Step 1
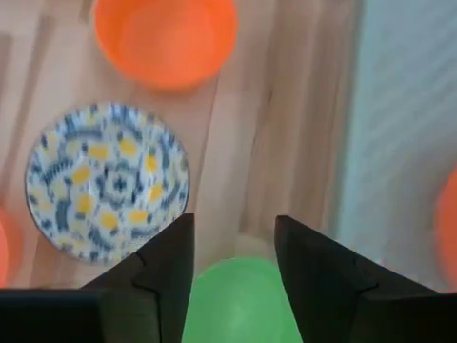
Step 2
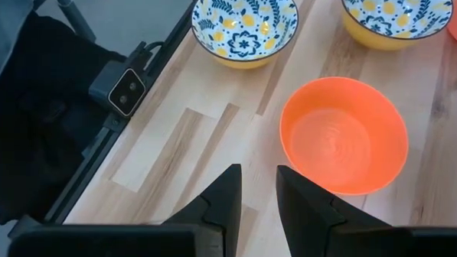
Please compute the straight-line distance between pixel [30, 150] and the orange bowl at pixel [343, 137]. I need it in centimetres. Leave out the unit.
64.0
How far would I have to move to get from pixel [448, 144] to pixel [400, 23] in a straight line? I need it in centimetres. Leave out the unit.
16.3
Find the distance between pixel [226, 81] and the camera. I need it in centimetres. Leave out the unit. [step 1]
30.0
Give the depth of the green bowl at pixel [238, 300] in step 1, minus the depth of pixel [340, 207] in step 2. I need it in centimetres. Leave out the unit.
21.6
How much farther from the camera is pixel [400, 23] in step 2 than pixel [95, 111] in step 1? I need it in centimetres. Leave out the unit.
7.0
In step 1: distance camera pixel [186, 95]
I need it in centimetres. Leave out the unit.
29.2
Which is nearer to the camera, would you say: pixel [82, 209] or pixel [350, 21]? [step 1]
pixel [82, 209]
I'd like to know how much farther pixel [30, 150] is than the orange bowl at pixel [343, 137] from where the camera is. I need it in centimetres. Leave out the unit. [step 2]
28.8
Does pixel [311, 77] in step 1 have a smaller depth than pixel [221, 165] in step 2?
No.
